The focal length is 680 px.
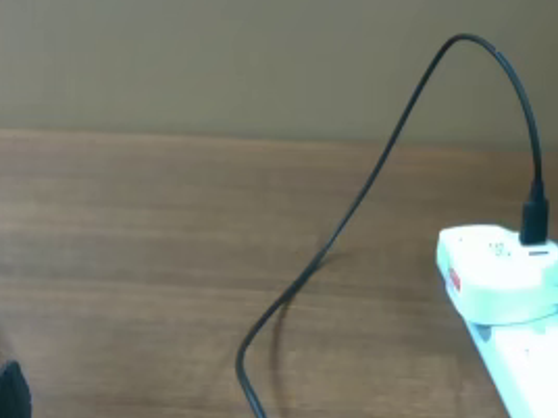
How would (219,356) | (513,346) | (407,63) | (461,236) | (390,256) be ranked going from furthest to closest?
(407,63), (390,256), (461,236), (219,356), (513,346)

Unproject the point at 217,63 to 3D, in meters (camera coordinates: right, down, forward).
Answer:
(-0.055, -0.134, 0.624)

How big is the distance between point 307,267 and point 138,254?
0.116m

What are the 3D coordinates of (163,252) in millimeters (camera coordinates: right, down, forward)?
(-77, 29, 478)

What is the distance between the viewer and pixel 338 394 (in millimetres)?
359

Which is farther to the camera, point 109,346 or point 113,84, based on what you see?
point 113,84

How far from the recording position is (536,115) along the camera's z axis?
0.615m

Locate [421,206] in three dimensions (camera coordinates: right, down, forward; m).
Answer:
(0.114, -0.002, 0.529)

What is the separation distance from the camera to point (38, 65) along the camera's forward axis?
64.5 centimetres

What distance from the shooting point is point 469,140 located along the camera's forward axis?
2.082 ft

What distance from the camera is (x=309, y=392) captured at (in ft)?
1.185

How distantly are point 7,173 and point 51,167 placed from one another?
0.034 meters

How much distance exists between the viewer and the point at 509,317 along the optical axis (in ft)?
1.173

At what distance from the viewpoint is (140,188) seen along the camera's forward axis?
0.563 metres

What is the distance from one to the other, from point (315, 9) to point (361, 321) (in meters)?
0.304

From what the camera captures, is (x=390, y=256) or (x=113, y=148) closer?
(x=390, y=256)

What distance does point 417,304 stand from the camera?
42.2 cm

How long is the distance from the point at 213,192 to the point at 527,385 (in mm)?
304

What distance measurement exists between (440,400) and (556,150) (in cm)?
36.3

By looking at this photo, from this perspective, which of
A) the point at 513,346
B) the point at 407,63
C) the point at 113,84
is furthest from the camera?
the point at 113,84

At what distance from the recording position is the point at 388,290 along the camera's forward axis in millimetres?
436

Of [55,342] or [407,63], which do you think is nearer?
[55,342]

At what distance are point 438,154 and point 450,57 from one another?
0.091 m
